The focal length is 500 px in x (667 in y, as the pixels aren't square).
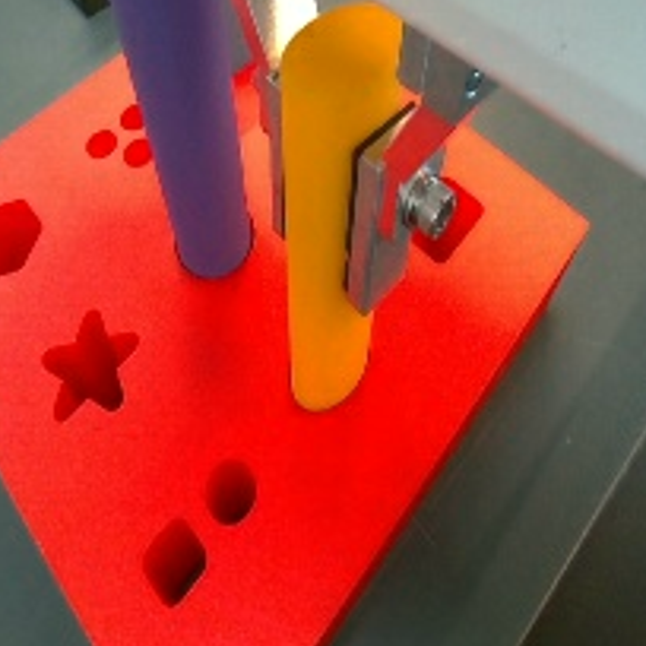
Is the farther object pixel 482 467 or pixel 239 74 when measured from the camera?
pixel 239 74

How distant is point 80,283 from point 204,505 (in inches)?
3.70

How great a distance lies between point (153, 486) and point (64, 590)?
0.037 meters

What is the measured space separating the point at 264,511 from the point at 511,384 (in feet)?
0.456

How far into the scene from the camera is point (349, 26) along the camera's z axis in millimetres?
121

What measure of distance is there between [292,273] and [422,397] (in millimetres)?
69

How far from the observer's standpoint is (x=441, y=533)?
8.47 inches

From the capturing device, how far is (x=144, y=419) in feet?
0.597

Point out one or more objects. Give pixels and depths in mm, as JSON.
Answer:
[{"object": "red board", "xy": [387, 539], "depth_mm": 171}, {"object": "thick purple cylinder", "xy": [182, 96], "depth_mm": 152}]

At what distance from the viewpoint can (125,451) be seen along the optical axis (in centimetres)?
17.7

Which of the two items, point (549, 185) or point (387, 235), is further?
point (549, 185)

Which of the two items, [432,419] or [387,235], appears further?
[432,419]

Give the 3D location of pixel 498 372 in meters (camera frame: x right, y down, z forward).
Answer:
(0.071, 0.015, 0.202)

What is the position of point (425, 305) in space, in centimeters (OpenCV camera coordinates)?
(4.2, -0.5, 20.6)

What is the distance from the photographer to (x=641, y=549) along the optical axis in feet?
0.608

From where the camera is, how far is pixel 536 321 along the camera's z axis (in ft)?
0.795

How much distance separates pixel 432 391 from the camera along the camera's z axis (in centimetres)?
19.0

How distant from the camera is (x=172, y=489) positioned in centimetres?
17.1
